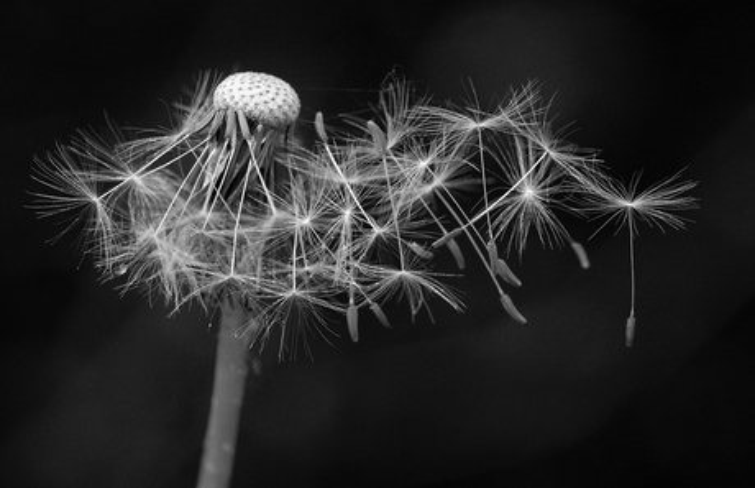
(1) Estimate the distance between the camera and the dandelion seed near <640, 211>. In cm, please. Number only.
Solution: 13.7
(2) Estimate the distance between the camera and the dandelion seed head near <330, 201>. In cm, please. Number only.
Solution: 13.6
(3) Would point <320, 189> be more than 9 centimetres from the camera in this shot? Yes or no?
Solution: Yes.
